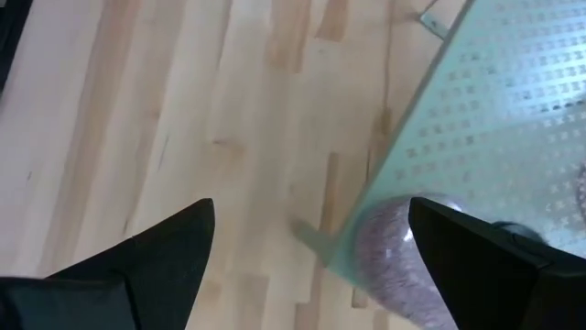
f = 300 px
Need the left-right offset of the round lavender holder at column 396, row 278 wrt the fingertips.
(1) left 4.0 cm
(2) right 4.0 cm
2
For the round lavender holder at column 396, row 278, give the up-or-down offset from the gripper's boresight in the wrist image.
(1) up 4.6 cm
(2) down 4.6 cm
2
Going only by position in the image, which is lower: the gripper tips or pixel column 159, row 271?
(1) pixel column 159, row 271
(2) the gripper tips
1
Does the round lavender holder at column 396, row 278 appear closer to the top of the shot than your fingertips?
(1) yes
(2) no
2
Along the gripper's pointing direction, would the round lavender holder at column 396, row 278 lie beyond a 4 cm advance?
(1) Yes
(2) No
2
